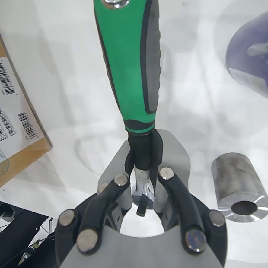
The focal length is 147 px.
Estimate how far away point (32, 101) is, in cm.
18.1
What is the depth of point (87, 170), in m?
0.223
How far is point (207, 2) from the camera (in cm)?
9.2
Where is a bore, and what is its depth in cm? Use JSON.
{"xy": [237, 186], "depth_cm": 10.9}
